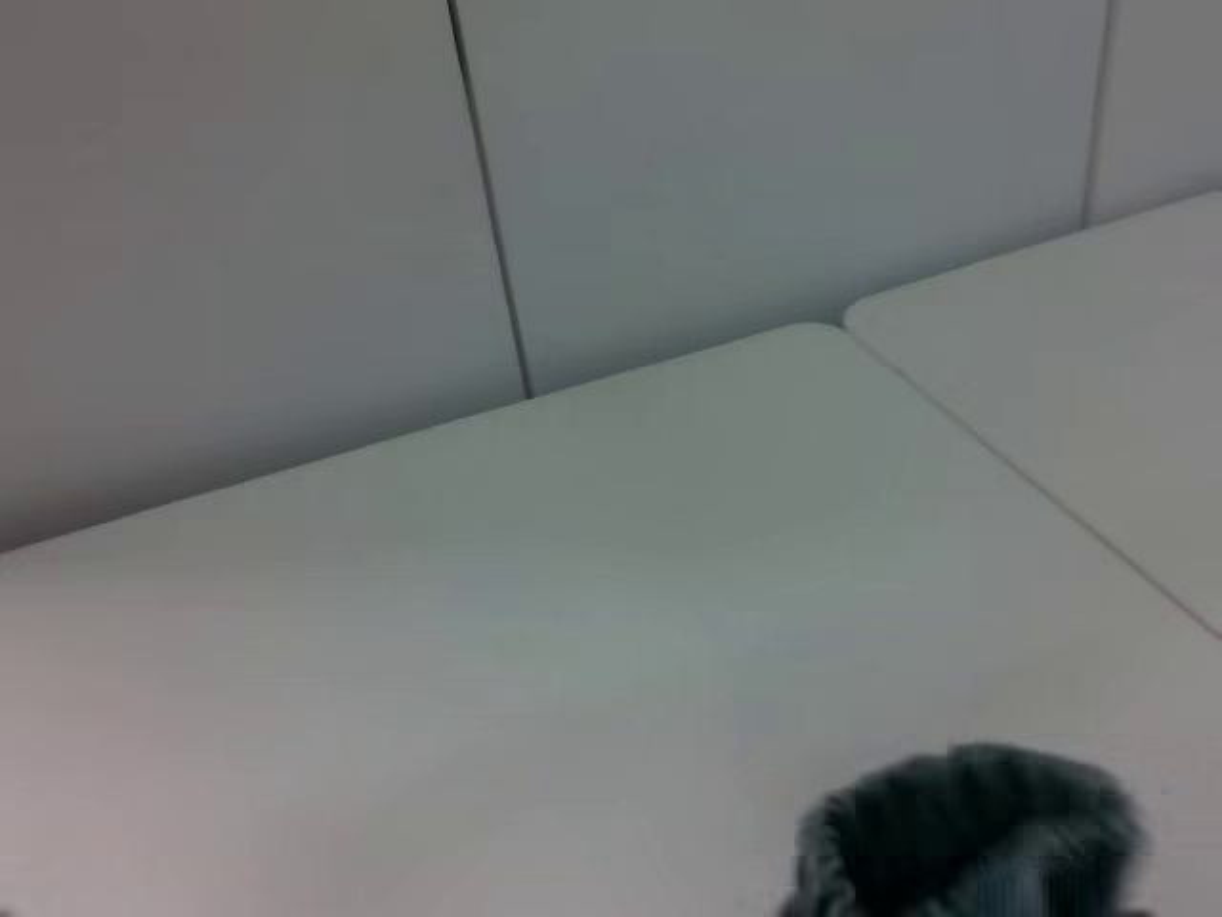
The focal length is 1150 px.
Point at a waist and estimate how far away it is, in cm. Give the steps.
Location: (974, 833)
Edges: (799, 830), (1140, 830)
Size in pixels = 1140 − 799 = 341 px
Physical size ≈ 11.6 cm
Distance from the camera = focal length × physical size / size in pixels = 1150 × 11.6 / 341 = 39.1 cm
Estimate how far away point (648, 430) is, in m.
0.636
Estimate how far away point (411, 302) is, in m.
0.635
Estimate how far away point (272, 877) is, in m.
0.428
